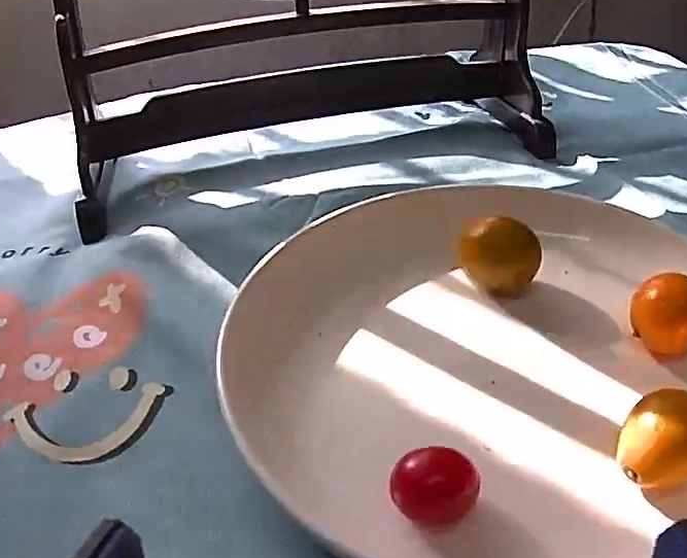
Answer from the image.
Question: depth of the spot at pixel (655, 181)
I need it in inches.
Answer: 16.5

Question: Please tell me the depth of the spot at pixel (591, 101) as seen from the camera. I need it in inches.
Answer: 21.6

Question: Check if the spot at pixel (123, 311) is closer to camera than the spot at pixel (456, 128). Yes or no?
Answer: Yes

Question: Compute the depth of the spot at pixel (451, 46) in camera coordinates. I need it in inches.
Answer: 44.0

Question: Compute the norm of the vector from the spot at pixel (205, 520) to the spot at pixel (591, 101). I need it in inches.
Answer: 19.8

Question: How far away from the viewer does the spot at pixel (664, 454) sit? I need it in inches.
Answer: 7.8

